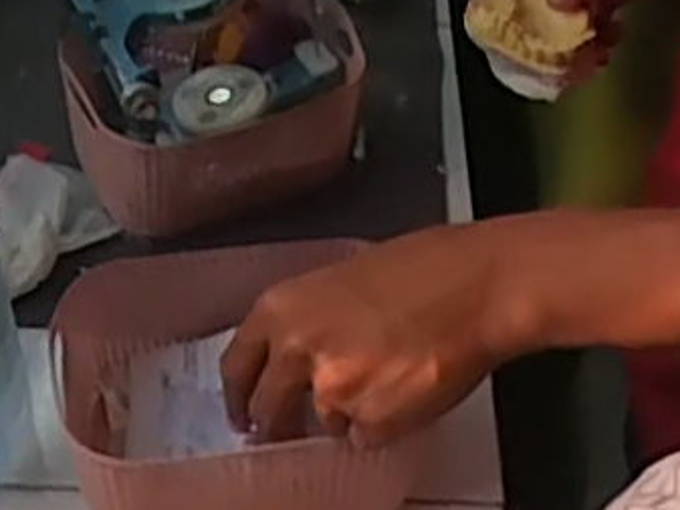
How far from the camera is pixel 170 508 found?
52.8cm

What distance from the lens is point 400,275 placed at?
0.47 metres

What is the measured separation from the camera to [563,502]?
37.31 inches

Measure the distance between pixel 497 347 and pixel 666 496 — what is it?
14.0cm

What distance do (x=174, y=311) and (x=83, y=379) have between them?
0.06 meters

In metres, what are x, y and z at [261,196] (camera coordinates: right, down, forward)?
(-0.045, -0.034, 0.690)

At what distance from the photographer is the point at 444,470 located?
1.913 ft

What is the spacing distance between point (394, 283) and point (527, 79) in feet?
0.68

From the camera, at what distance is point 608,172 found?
0.75 m

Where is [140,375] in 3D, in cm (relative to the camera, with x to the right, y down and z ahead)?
(-9.9, 5.9, 60.8)

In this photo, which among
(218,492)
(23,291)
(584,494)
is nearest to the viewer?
(218,492)

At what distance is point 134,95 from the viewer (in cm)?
58.5

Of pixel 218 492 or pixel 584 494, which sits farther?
pixel 584 494

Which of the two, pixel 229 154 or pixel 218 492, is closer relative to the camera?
pixel 218 492

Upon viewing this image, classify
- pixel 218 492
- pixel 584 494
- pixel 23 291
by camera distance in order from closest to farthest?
pixel 218 492 → pixel 23 291 → pixel 584 494

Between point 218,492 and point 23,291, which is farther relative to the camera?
point 23,291

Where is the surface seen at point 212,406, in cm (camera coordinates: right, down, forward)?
(-5.9, 7.0, 57.2)

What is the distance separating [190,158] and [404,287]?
0.21 m

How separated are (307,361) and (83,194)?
0.29 metres

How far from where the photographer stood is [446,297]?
1.516 ft

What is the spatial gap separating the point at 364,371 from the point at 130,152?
0.764ft

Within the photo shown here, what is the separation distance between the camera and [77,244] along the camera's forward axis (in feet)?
2.24

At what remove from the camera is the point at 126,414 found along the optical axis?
59.6 cm
